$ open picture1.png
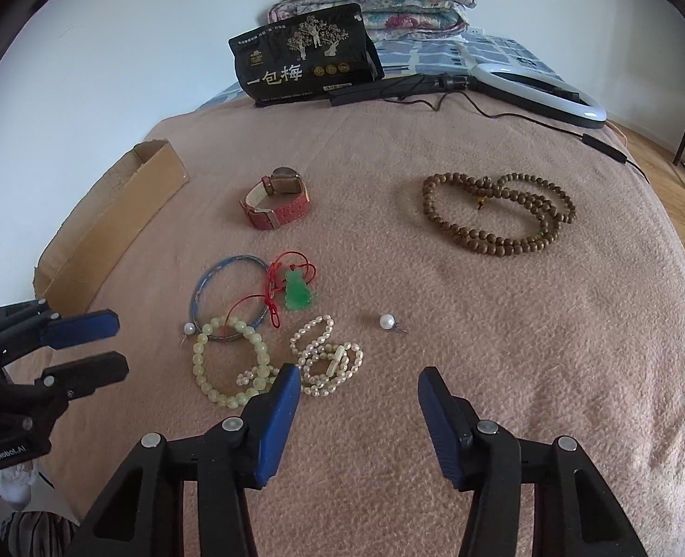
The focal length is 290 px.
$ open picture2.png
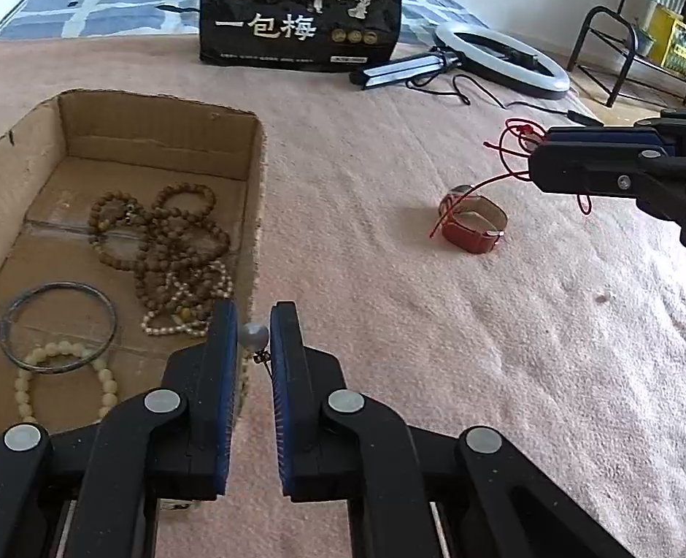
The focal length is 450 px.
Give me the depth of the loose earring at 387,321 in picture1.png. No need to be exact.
The loose earring at 387,321 in picture1.png sits 16 cm from the camera.

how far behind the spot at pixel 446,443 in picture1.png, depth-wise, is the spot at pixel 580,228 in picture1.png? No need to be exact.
Measured from the camera, the spot at pixel 580,228 in picture1.png sits behind the spot at pixel 446,443 in picture1.png by 10 cm.

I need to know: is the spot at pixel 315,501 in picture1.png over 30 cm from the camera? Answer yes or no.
no

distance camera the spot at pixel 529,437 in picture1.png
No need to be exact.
The z-distance from the camera to the spot at pixel 529,437 in picture1.png is 11 cm.

